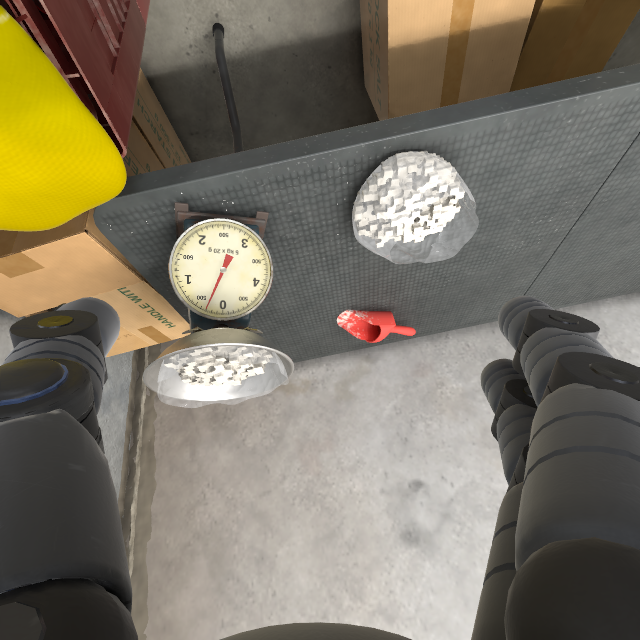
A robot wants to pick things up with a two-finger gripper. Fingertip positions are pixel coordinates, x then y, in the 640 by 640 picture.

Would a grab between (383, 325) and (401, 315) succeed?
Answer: No

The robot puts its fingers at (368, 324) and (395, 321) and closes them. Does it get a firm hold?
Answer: Yes

